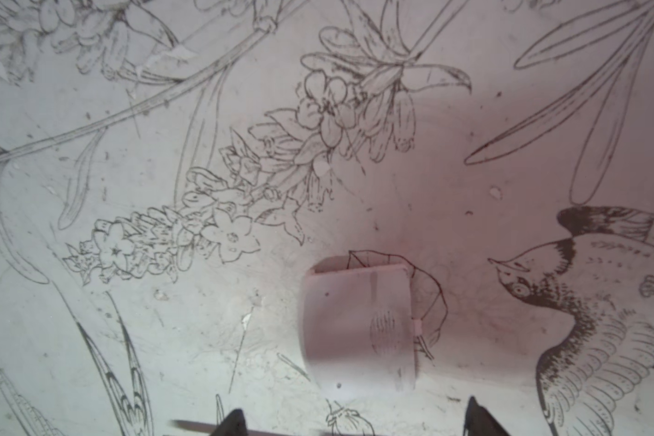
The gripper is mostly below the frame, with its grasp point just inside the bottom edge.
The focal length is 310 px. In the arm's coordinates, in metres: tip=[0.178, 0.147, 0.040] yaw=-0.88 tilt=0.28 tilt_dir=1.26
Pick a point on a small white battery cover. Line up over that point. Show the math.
Small white battery cover: at (362, 329)
Going straight down, the gripper lands at: (364, 363)
Offset right in the image ≈ -0.001 m
Offset up in the image ≈ 0.013 m
Image right, in the arm's axes = (cos(yaw), sin(yaw)) = (cos(-0.88), sin(-0.88)) = (0.637, -0.771)
Image up, in the arm's axes = (-sin(yaw), cos(yaw)) = (0.771, 0.637)
Move = offset right × image right + offset up × image up = -0.001 × (0.637, -0.771) + 0.013 × (0.771, 0.637) = (0.009, 0.009) m
Goal = tip + move = (0.178, 0.147) + (0.009, 0.009) = (0.187, 0.156) m
Distance to move = √(0.009² + 0.009²) = 0.013 m
Lined up already (within 0.02 m)? 0.013 < 0.02, so yes
